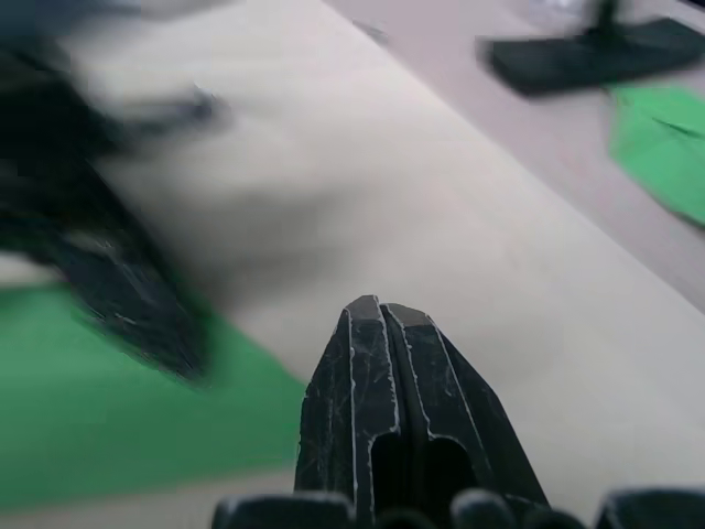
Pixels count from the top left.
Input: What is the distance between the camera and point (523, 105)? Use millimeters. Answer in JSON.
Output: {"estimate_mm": 295}
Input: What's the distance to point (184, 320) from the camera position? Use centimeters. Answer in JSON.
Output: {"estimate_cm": 13.7}
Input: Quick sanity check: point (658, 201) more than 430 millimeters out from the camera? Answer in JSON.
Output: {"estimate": false}
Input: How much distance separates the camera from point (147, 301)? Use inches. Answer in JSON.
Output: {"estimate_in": 5.3}
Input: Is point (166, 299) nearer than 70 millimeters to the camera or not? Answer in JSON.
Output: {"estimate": false}
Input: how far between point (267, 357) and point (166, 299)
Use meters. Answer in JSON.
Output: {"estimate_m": 0.039}
